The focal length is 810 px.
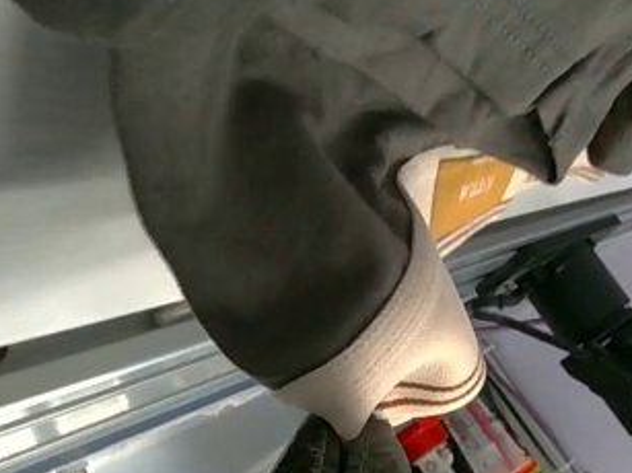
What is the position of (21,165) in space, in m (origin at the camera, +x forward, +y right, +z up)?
(0.122, -0.042, 0.010)

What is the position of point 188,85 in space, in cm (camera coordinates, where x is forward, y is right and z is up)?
(10.6, -1.6, 1.9)

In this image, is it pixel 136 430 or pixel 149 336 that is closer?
pixel 149 336

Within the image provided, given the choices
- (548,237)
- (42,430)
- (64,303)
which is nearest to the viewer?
(64,303)

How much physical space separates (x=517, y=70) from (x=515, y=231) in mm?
338

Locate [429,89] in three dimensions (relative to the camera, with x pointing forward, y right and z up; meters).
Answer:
(0.148, 0.021, 0.026)

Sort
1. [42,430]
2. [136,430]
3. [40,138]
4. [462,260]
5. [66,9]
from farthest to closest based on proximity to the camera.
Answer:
[462,260]
[136,430]
[42,430]
[40,138]
[66,9]

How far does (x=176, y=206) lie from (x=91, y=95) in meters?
0.02

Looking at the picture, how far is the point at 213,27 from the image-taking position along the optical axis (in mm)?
101

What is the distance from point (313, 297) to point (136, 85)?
4.6 cm

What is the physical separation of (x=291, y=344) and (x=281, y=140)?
32 millimetres

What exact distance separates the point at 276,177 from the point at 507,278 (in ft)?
1.54

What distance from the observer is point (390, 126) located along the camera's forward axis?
15.3 cm

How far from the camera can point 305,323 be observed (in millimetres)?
131

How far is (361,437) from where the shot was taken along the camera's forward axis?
123 mm

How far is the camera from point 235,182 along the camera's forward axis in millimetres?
125

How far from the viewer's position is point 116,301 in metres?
0.19

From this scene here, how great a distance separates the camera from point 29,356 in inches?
8.48

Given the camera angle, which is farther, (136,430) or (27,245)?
(136,430)

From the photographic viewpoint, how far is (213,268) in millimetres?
128

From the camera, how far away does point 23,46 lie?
3.99 inches

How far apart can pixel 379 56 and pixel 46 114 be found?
5.3 centimetres
